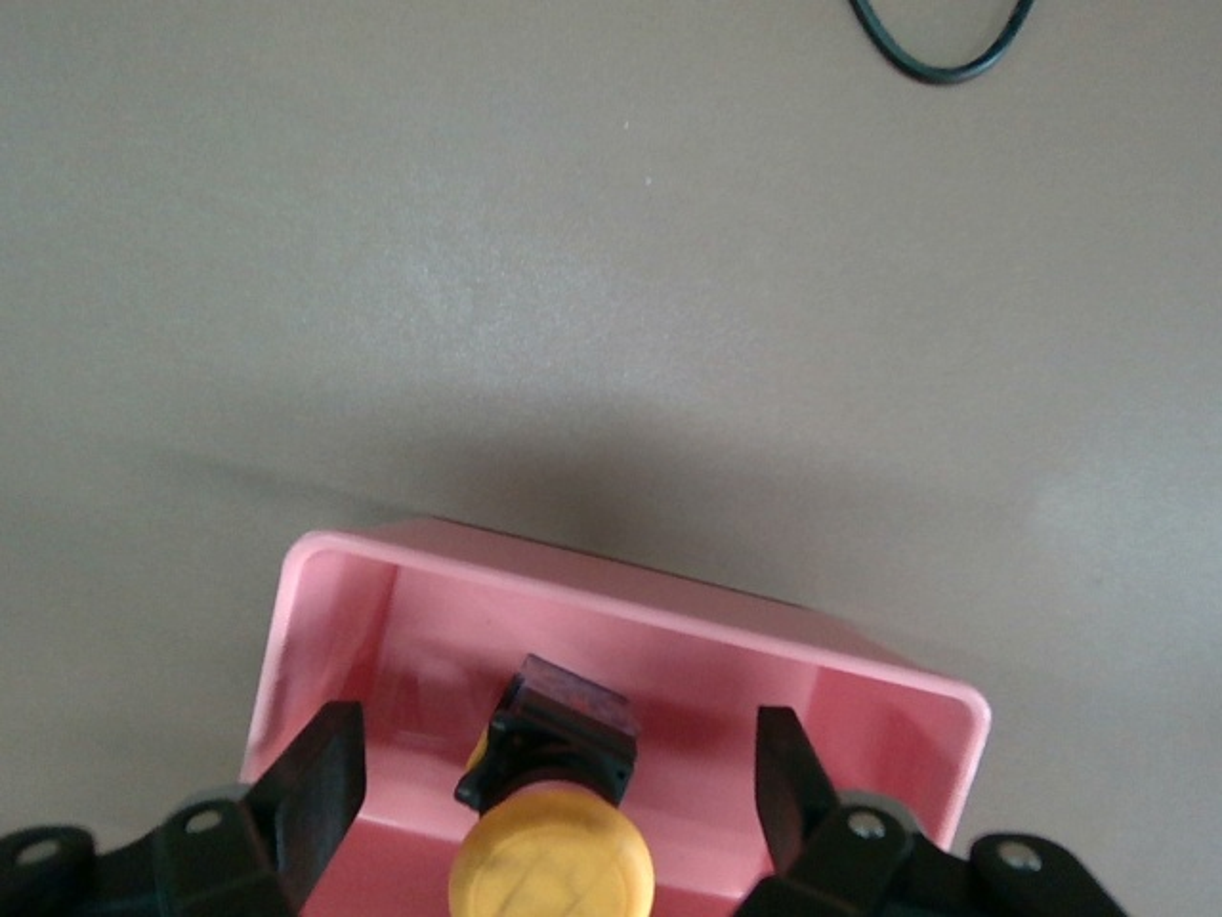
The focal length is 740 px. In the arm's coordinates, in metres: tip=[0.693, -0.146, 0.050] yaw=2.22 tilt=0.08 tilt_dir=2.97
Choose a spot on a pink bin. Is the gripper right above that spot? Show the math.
Pink bin: at (650, 619)
Where the gripper would land: (567, 713)
Offset right in the image ≈ 0.017 m
Offset up in the image ≈ 0.027 m
Image right, in the arm's axes = (cos(yaw), sin(yaw)) = (cos(2.22), sin(2.22)) = (-0.605, 0.797)
Image up, in the arm's axes = (-sin(yaw), cos(yaw)) = (-0.797, -0.605)
Move = offset right × image right + offset up × image up = 0.017 × (-0.605, 0.797) + 0.027 × (-0.797, -0.605) = (-0.032, -0.003) m
New position = tip + move = (0.693, -0.146) + (-0.032, -0.003) = (0.661, -0.149) m
Distance to move = √((-0.032)² + (-0.003)²) = 0.032 m
Lined up (within 0.02 m)? 0.032 ≥ 0.02, so no
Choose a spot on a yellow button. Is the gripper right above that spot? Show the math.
Yellow button: at (550, 862)
Where the gripper would land: (567, 713)
Offset right in the image ≈ -0.004 m
Offset up in the image ≈ -0.012 m
Image right, in the arm's axes = (cos(yaw), sin(yaw)) = (cos(2.22), sin(2.22)) = (-0.605, 0.797)
Image up, in the arm's axes = (-sin(yaw), cos(yaw)) = (-0.797, -0.605)
Move = offset right × image right + offset up × image up = -0.004 × (-0.605, 0.797) + (-0.012) × (-0.797, -0.605) = (0.012, 0.004) m
New position = tip + move = (0.693, -0.146) + (0.012, 0.004) = (0.705, -0.142) m
Distance to move = √(0.012² + 0.004²) = 0.013 m
Lined up (within 0.02 m)? 0.013 < 0.02, so yes
